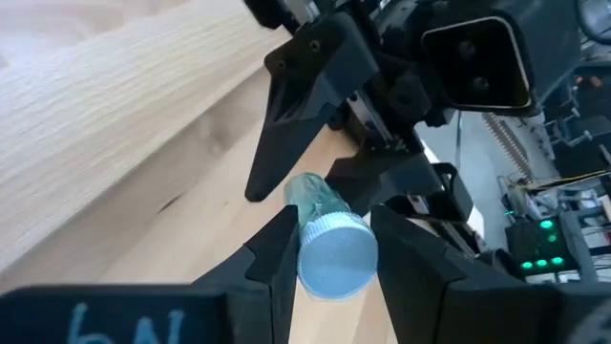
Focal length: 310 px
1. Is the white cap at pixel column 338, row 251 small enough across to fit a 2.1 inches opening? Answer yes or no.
yes
